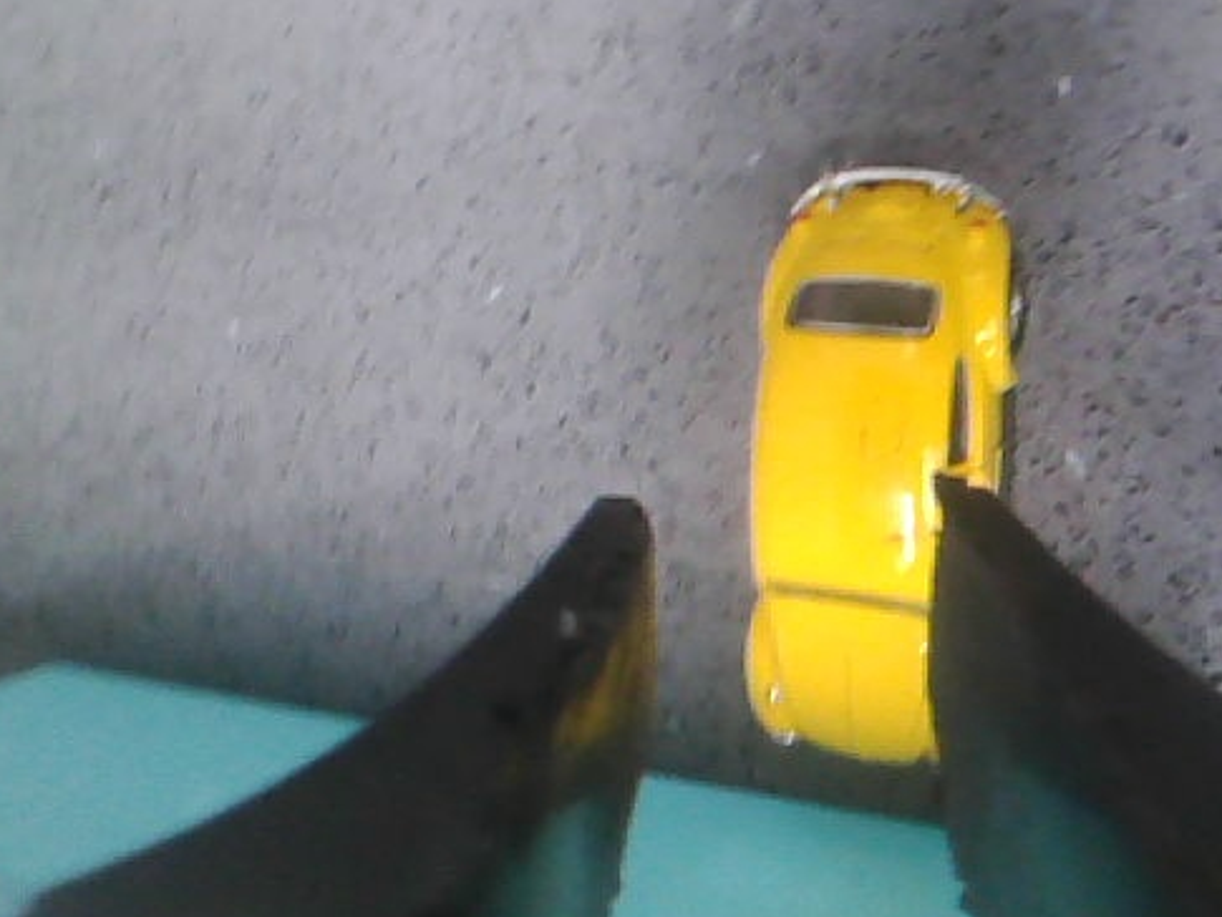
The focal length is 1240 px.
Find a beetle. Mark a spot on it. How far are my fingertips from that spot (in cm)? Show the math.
Where the fingertips would meet: at (775, 642), depth ~ 11.6 cm
Beetle: at (867, 467), depth ~ 20.3 cm
Forward = object depth - fingertip depth = 20.3 - 11.6 = 8.7 cm
Right of the fingertips ~ 1.5 cm
Down from the fingertips ~ -0.4 cm
Straight-line distance = sqrt(forward**2 + right**2 + down**2) = sqrt(8.7**2 + 1.5**2 + (-0.4)**2) = 8.8 cm
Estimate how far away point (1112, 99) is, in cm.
22.1
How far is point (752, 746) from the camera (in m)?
0.252
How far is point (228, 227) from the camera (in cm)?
28.9
